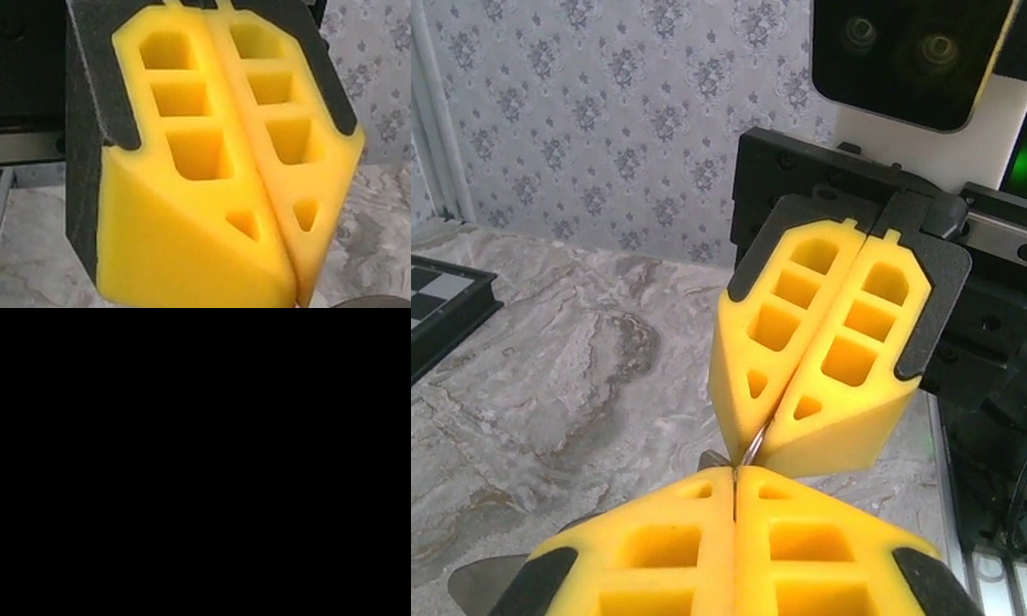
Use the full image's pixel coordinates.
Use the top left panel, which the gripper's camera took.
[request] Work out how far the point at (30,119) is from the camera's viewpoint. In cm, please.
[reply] roughly 16 centimeters
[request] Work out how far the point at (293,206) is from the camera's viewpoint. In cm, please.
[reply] roughly 10 centimeters
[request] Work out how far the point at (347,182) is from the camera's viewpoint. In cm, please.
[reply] roughly 11 centimeters
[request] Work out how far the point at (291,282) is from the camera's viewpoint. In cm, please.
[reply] roughly 9 centimeters
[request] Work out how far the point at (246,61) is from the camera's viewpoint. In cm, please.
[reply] roughly 12 centimeters
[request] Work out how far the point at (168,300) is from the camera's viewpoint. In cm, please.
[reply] roughly 11 centimeters
